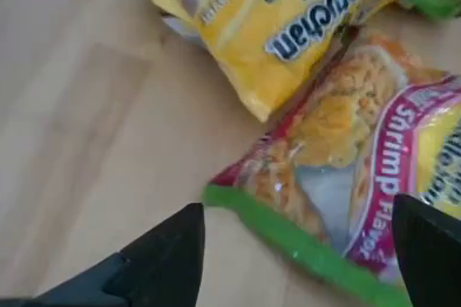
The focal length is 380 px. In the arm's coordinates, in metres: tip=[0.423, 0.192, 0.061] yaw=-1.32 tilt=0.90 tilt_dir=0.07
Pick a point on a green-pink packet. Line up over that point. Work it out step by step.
Green-pink packet: at (409, 159)
Where the gripper would land: (248, 271)
Offset right in the image ~ 0.055 m
Offset up in the image ~ 0.036 m
Image right, in the arm's axes = (cos(yaw), sin(yaw)) = (cos(-1.32), sin(-1.32)) = (0.248, -0.969)
Image up, in the arm's axes = (-sin(yaw), cos(yaw)) = (0.969, 0.248)
Move = offset right * image right + offset up * image up = 0.055 * (0.248, -0.969) + 0.036 * (0.969, 0.248) = (0.049, -0.044) m
Target = tip + move = (0.423, 0.192) + (0.049, -0.044) = (0.472, 0.148) m
Length of the move = sqrt(0.049**2 + (-0.044)**2) = 0.066 m
Lined up before moving (within 0.02 m)? 0.066 >= 0.02, so no
